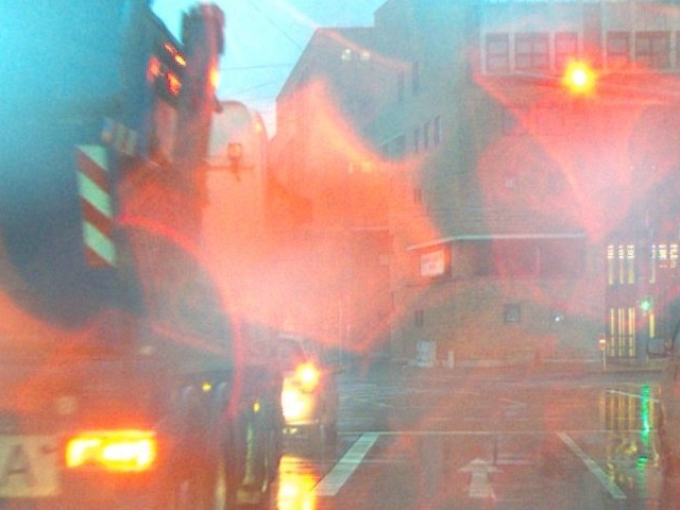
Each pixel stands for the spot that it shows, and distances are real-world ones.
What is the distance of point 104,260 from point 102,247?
7cm

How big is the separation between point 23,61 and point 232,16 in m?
1.08

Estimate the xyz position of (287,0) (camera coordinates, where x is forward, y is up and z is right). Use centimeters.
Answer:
(925, 128, -27)

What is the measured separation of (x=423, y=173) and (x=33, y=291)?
84.3 inches

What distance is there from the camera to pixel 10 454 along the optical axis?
8448mm

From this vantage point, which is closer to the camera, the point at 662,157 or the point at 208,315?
the point at 208,315

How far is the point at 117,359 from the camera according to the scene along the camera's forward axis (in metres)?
9.21

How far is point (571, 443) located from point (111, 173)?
6387 mm

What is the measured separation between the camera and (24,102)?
906 centimetres

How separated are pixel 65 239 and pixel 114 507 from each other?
164 cm

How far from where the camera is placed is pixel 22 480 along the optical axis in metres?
8.44

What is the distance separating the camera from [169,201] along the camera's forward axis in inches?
368

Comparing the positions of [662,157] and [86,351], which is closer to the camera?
[86,351]

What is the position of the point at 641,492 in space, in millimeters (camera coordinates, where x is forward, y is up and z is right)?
(14279, -1916, 2537)

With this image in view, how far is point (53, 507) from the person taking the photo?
27.7 feet

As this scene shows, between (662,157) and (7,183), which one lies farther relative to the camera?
(662,157)

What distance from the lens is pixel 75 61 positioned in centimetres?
911

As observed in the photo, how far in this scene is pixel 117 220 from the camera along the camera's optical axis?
9.27 meters

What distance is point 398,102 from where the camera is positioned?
938 centimetres

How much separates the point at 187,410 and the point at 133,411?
0.34 m

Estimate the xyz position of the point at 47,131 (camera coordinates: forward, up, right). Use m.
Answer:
(9.05, 0.60, -1.48)
